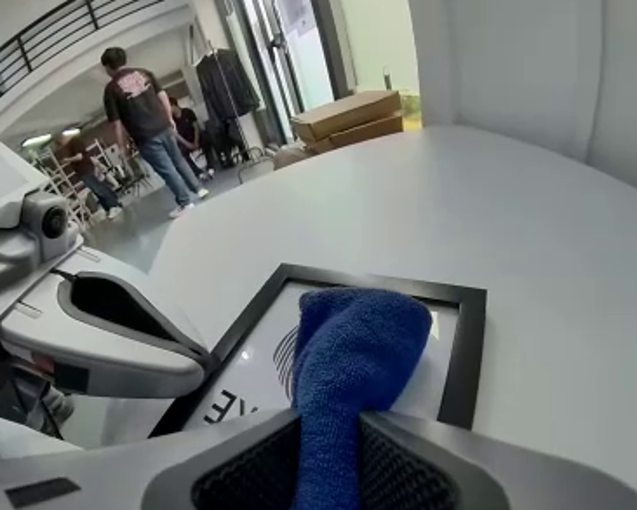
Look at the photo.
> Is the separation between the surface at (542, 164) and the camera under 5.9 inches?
Nope.
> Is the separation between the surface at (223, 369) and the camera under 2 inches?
Nope.
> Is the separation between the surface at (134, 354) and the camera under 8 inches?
Yep.
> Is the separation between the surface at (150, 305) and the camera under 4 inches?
Nope.
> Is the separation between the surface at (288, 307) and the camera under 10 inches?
Yep.
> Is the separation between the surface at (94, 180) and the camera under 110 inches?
Nope.
